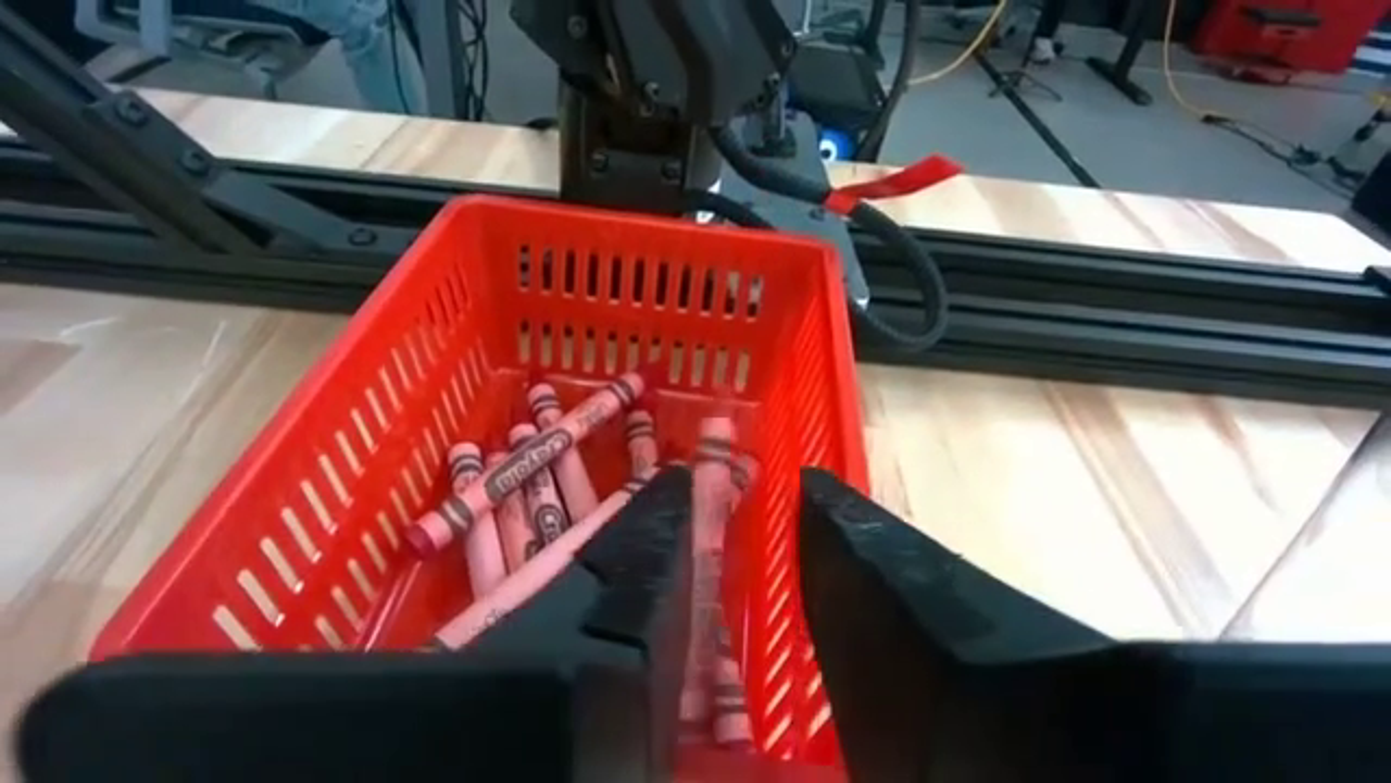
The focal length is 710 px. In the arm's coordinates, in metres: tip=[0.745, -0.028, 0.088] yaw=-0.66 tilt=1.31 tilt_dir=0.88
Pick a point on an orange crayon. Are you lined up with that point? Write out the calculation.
Orange crayon: at (537, 488)
Spot straight below the gripper: (711, 713)
Gap right in the image ≈ -0.044 m
Gap up in the image ≈ 0.054 m
Image right, in the arm's axes = (cos(yaw), sin(yaw)) = (cos(-0.66), sin(-0.66)) = (0.790, -0.613)
Image up, in the arm's axes = (-sin(yaw), cos(yaw)) = (0.613, 0.790)
Move = gap right × image right + gap up × image up = -0.044 × (0.790, -0.613) + 0.054 × (0.613, 0.790) = (-0.002, 0.070) m
Goal = tip + move = (0.745, -0.028) + (-0.002, 0.070) = (0.743, 0.042) m
Distance to move = √((-0.002)² + 0.070²) = 0.070 m
Lined up (within 0.02 m)? 0.070 ≥ 0.02, so no
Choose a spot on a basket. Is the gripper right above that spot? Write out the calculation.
Basket: at (572, 294)
Spot straight below the gripper: (711, 713)
Gap right in the image ≈ -0.043 m
Gap up in the image ≈ 0.113 m
Image right, in the arm's axes = (cos(yaw), sin(yaw)) = (cos(-0.66), sin(-0.66)) = (0.790, -0.613)
Image up, in the arm's axes = (-sin(yaw), cos(yaw)) = (0.613, 0.790)
Move = gap right × image right + gap up × image up = -0.043 × (0.790, -0.613) + 0.113 × (0.613, 0.790) = (0.035, 0.116) m
Goal = tip + move = (0.745, -0.028) + (0.035, 0.116) = (0.780, 0.088) m
Distance to move = √(0.035² + 0.116²) = 0.121 m
Lined up (within 0.02 m)? 0.121 ≥ 0.02, so no
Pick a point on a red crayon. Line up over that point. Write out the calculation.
Red crayon: at (446, 523)
Spot straight below the gripper: (711, 713)
Gap right in the image ≈ -0.063 m
Gap up in the image ≈ 0.039 m
Image right, in the arm's axes = (cos(yaw), sin(yaw)) = (cos(-0.66), sin(-0.66)) = (0.790, -0.613)
Image up, in the arm's axes = (-sin(yaw), cos(yaw)) = (0.613, 0.790)
Move = gap right × image right + gap up × image up = -0.063 × (0.790, -0.613) + 0.039 × (0.613, 0.790) = (-0.026, 0.069) m
Goal = tip + move = (0.745, -0.028) + (-0.026, 0.069) = (0.719, 0.041) m
Distance to move = √((-0.026)² + 0.069²) = 0.074 m
Already lined up (within 0.02 m)? 0.074 ≥ 0.02, so no
